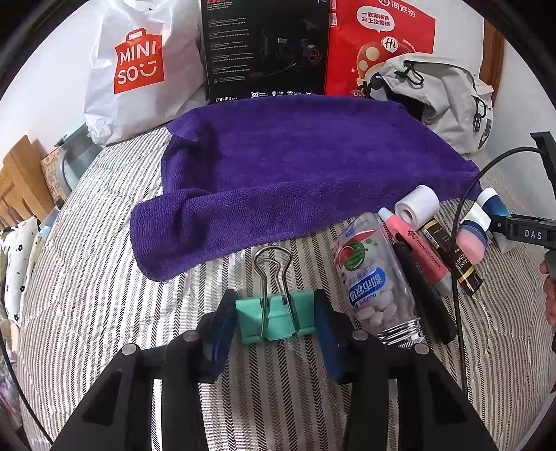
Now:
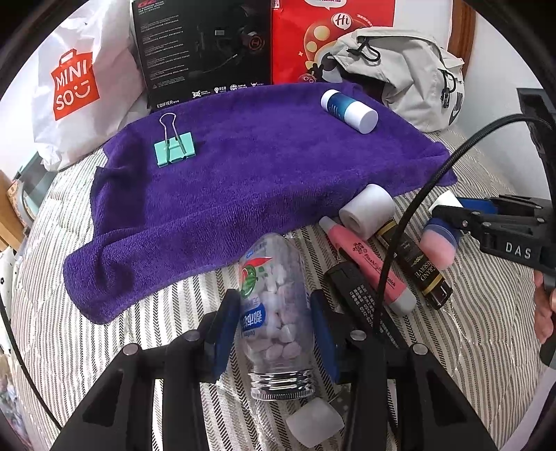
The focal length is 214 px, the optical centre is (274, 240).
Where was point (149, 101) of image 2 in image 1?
[208, 93]
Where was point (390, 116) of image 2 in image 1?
[431, 136]
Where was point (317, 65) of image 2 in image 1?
[366, 83]
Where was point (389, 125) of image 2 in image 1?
[430, 144]
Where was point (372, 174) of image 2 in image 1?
[421, 178]
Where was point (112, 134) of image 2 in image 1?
[171, 117]
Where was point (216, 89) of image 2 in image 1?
[274, 93]
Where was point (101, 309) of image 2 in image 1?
[161, 266]
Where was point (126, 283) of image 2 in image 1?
[198, 241]
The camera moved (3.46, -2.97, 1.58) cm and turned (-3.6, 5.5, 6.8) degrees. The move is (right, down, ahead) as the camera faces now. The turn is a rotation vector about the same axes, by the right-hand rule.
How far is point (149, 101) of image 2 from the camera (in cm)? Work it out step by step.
Same point in image 1: (208, 93)
Lens distortion: too large to triangulate
Estimated depth ≈ 25.5 cm
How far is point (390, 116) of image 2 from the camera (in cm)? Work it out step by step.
Same point in image 1: (431, 136)
Lens distortion: too large to triangulate
Estimated depth ≈ 21.2 cm
